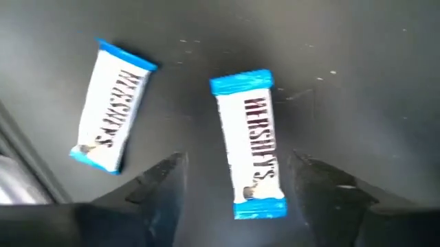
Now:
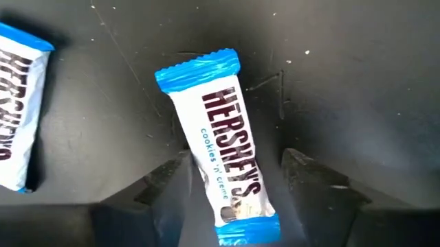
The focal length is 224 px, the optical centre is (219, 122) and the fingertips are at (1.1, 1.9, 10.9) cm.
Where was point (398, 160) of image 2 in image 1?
[402, 156]
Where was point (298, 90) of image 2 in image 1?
[325, 99]
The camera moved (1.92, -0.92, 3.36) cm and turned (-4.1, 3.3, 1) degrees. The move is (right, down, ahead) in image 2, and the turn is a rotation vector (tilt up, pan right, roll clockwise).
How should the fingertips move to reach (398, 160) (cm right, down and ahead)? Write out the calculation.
In image 1: (402, 156)
Lens distortion: small
Without the rotation = (402, 156) rotated by (4.1, -3.3, -1) degrees = (381, 136)
Disparity in y = 136 - 160 = -24 px
Pixels from centre = 136 - 122 = 14 px
Depth = (focal length * move down - pixels from centre * move ahead) / disparity = (224 * (-0.92) - 14 * 3.36) / (-24) = (-206.08 - 47.04) / (-24) = -253.12 / (-24) = 10.5 cm
Right of the camera = (x - centre x) * depth / focal length = (398 - 219) * 10.5 / 224 = 8.4 cm
Down from the camera = (y - centre y) * depth / focal length = (160 - 122) * 10.5 / 224 = 1.8 cm
From the fingertips = (right, down, depth) - fingertips = (8.4, 1.8, 10.5) - (1.1, 1.9, 10.9) = (7.3, -0.1, -0.4) cm
Between the fingers? no
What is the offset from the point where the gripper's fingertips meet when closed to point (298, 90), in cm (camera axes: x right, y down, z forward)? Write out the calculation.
In image 1: (325, 99)
Lens distortion: small, but the shift is too small to rely on once the turn is undone
Depth: about 9.0 cm
Right of the camera = (x - centre x) * depth / focal length = (298 - 219) * 9.0 / 224 = 3.2 cm
Down from the camera = (y - centre y) * depth / focal length = (90 - 122) * 9.0 / 224 = -1.3 cm
From the fingertips = (right, down, depth) - fingertips = (3.2, -1.3, 9.0) - (1.1, 1.9, 10.9) = (2.1, -3.2, -1.9) cm
Between the fingers? no
